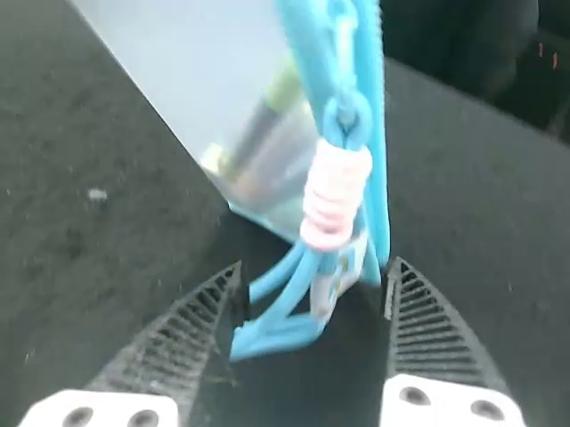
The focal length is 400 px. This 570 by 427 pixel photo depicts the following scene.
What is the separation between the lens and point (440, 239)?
296 mm

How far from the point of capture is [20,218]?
0.25 meters

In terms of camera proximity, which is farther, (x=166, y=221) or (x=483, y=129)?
(x=483, y=129)

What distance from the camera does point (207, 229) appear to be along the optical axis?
267 millimetres

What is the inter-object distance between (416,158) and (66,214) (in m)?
0.27

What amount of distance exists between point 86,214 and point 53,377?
0.10m

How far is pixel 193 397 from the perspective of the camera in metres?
0.08

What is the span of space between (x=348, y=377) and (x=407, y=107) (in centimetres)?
27.2

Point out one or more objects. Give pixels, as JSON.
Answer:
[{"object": "bead", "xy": [336, 197]}]

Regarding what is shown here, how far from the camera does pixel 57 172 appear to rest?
27.6 cm

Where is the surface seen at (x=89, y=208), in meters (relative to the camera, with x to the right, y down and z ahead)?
(-0.131, -0.003, 0.262)

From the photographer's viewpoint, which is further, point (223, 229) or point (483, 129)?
point (483, 129)

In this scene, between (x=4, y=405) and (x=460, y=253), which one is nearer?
(x=4, y=405)

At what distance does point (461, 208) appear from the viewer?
31.9 centimetres

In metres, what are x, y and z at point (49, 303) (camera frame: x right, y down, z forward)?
(-0.132, 0.049, 0.220)

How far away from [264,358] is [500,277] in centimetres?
17.8

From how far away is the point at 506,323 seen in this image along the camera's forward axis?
26.1 centimetres

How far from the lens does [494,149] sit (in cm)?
37.5
